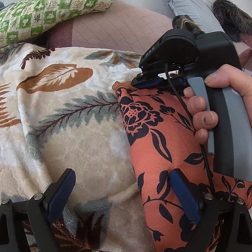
Q: Depth order question: does the surface at column 125, row 36 come after the cream leaf-print blanket at column 72, row 137 going away from the camera? Write 1 for yes and 0 for no.
A: 1
Q: Is it the pink quilted cushion at column 121, row 26 or the surface at column 180, row 39 that's closer to the camera?
A: the surface at column 180, row 39
Q: Estimate depth: the surface at column 189, row 210.
A: 6.7 centimeters
